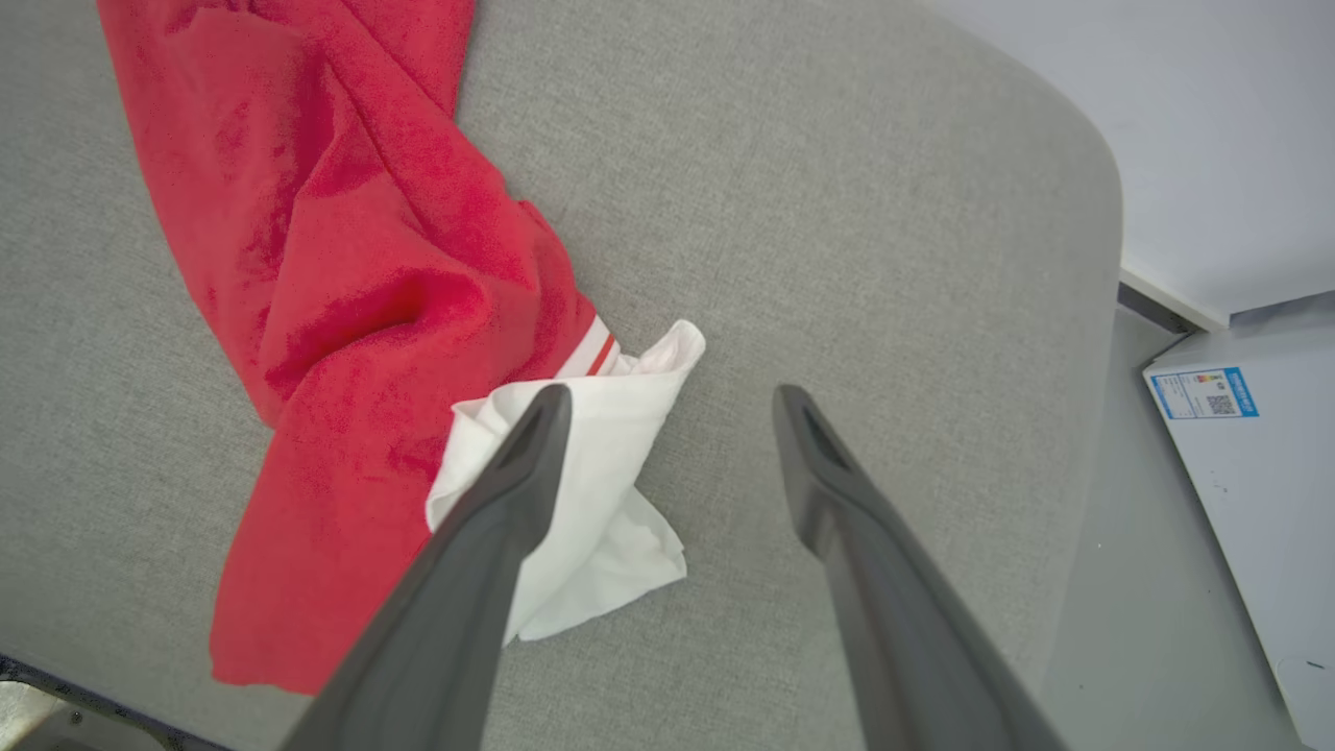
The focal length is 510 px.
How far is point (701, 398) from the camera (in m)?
0.234
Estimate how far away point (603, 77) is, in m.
0.247
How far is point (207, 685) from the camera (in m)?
0.191
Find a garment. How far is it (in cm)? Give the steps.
Location: (356, 271)
Edges: (221, 344), (575, 282)
Apparent size = sqrt((575 - 221)^2 + (344 - 282)^2) = 359 px
Actual size ≈ 13.0 cm
Distance from the camera = focal length * actual size / apparent size = 510 * 13.0 / 359 = 18.5 cm
